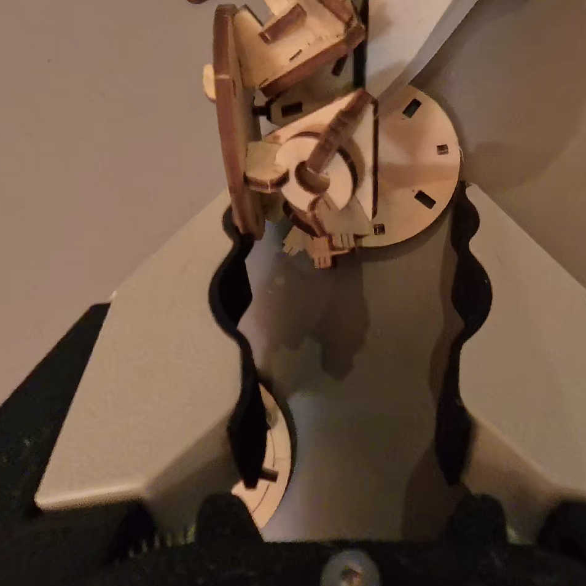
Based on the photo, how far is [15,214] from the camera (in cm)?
17.1

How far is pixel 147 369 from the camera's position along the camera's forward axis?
8.4 cm

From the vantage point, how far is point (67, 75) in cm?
17.1

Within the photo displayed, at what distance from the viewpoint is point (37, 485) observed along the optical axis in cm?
7.1

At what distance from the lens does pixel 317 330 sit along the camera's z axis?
5.92 inches

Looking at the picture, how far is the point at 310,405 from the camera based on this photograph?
0.490 feet

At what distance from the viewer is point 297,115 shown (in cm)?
11.3

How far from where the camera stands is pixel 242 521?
0.206ft
